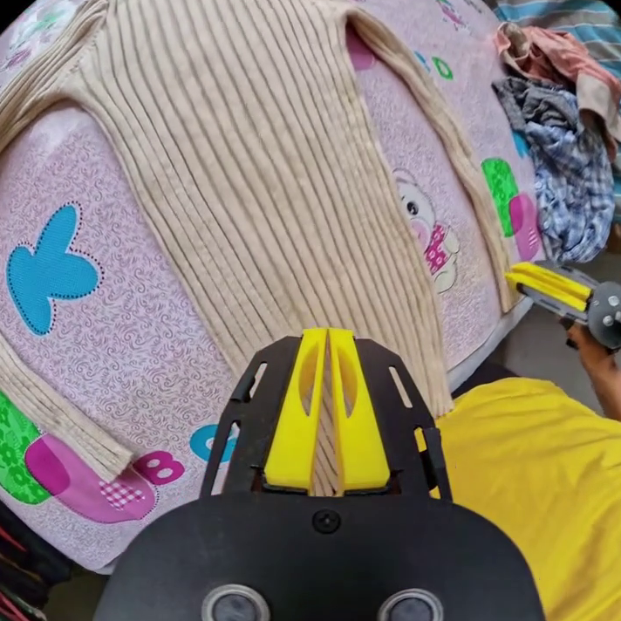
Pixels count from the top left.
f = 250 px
A string stretched from the point at x=459, y=515 to the point at x=401, y=132 would measure 309 mm.
In the real scene, the point at x=172, y=519 and the point at x=366, y=413 are separated by 67 mm, point to point.
The camera is separated from the point at x=366, y=413 by 77 mm.
Comparing how far the point at x=401, y=132 and the point at x=474, y=321 are from the camera, the nearer is the point at x=401, y=132.
The point at x=436, y=257 appears at a camera distance of 253 mm.
Ranking the point at x=172, y=519 and the point at x=415, y=228 by depth, the farther comes out as the point at x=415, y=228.
Taking depth into account, the point at x=474, y=321 and the point at x=415, y=228 are 163 mm apart.
The point at x=459, y=515 has a depth from the camera of 39 mm.
